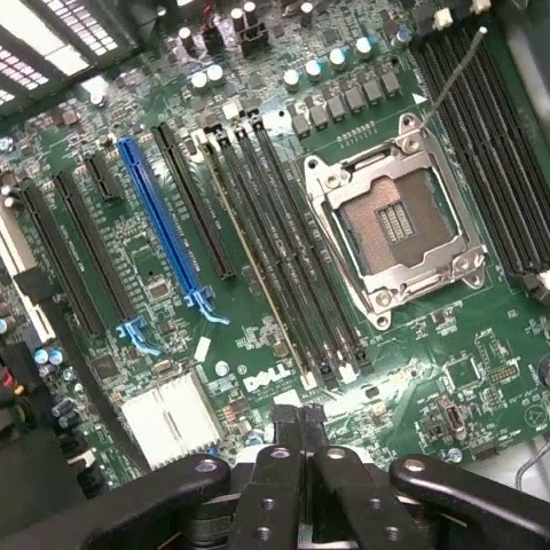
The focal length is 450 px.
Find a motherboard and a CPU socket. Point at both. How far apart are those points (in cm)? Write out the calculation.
Motherboard: at (261, 224), depth ≈ 24.5 cm
CPU socket: at (391, 214), depth ≈ 24.5 cm
Offset in the image plane ≈ 7.0 cm
Depth offset = 24.5 − 24.5 = 0.0 cm
Total distance = √(offset in the image plane² + depth offset²) = √(7.0² + 0.0²) = 7.0 cm
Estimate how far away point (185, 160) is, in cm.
24.7
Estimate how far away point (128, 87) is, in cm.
24.7
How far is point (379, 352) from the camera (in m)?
0.252
